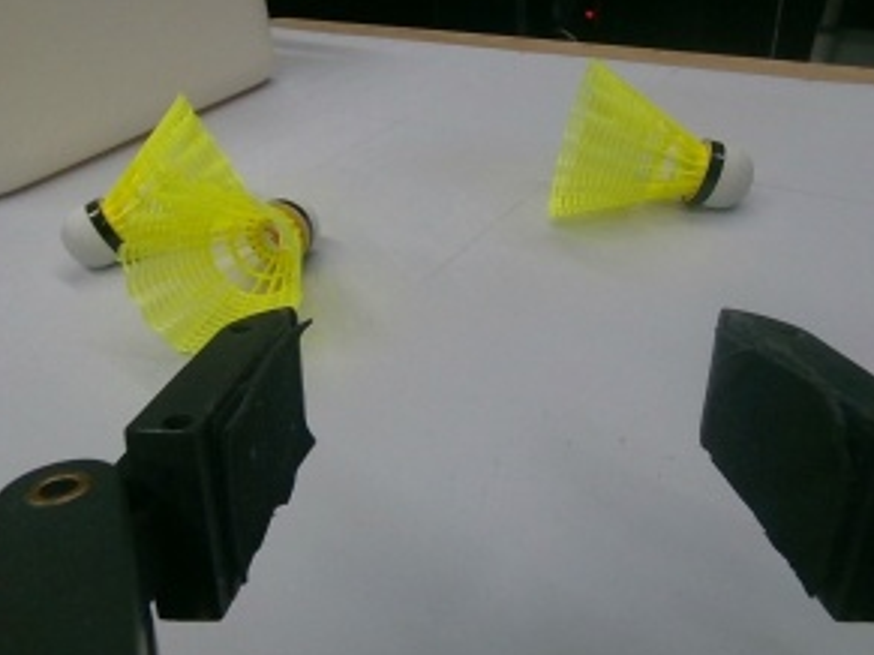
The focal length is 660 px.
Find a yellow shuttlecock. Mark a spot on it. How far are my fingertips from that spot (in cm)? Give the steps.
Where the fingertips would meet: pixel (503, 374), depth ≈ 11.2 cm
Yellow shuttlecock: pixel (632, 163), depth ≈ 25.8 cm
Ahead = object depth − fingertip depth = 25.8 − 11.2 = 14.6 cm
Right of the fingertips ≈ 6.2 cm
Down from the fingertips ≈ -7.5 cm
Total distance = √(ahead² + right² + down²) = √(14.6² + 6.2² + (-7.5)²) = 17.5 cm
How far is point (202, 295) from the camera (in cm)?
23.4
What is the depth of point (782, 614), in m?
0.14
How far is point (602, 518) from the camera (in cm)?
16.4
